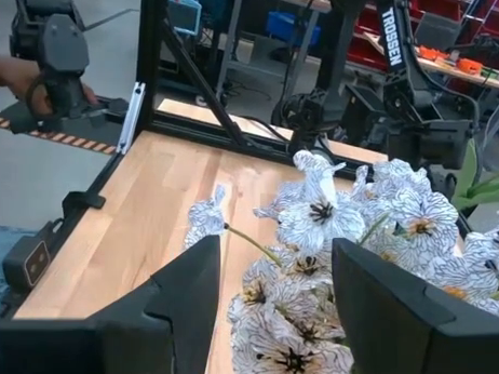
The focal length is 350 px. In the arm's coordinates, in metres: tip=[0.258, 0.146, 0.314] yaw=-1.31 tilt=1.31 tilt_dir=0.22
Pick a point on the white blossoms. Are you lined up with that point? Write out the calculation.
White blossoms: at (329, 223)
Going straight down, the gripper lands at: (259, 311)
Offset right in the image ≈ 0.027 m
Offset up in the image ≈ 0.030 m
Image right, in the arm's axes = (cos(yaw), sin(yaw)) = (cos(-1.31), sin(-1.31)) = (0.258, -0.966)
Image up, in the arm's axes = (-sin(yaw), cos(yaw)) = (0.966, 0.258)
Move = offset right × image right + offset up × image up = 0.027 × (0.258, -0.966) + 0.030 × (0.966, 0.258) = (0.036, -0.018) m
New position = tip + move = (0.258, 0.146) + (0.036, -0.018) = (0.294, 0.128) m
Length of the move = √(0.036² + (-0.018)²) = 0.040 m
Lined up (within 0.02 m)? 0.040 ≥ 0.02, so no
